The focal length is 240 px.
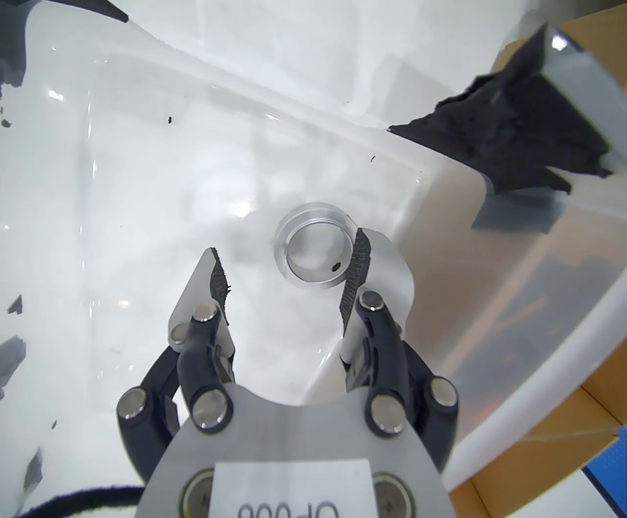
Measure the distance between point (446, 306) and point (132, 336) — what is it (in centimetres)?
19.1

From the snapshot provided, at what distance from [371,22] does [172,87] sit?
94 millimetres

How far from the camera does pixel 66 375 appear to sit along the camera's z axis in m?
0.170

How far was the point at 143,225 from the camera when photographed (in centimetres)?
12.8

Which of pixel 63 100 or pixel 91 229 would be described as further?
pixel 91 229

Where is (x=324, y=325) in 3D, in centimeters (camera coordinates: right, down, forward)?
(1.5, 5.3, 16.6)

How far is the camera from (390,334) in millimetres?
75

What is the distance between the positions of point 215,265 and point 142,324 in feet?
0.300

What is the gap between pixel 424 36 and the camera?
100 mm

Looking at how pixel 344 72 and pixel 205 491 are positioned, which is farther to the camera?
pixel 344 72

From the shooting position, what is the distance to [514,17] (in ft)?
0.318

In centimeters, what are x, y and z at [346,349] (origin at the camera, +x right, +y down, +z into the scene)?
(1.7, 3.8, 9.0)

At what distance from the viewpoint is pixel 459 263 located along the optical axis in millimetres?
95

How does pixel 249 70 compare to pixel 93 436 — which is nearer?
pixel 249 70

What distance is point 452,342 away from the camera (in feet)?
0.292

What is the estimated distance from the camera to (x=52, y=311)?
0.146 m

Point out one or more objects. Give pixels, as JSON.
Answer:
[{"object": "clear bin", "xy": [146, 195]}, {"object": "silver ring", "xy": [313, 211]}]

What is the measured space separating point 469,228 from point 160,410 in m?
0.126
